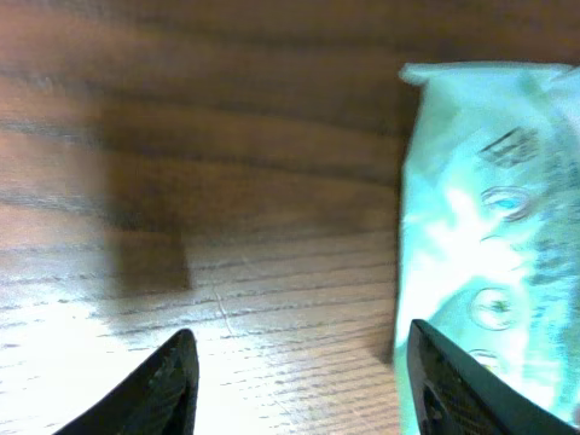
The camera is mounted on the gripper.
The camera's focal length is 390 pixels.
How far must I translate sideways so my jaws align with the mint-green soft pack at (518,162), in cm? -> Right by 6.7 cm
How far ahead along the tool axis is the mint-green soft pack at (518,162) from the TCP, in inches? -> Around 1.6 in
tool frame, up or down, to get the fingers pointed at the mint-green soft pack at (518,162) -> Up
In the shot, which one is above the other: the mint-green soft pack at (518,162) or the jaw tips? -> The mint-green soft pack at (518,162)
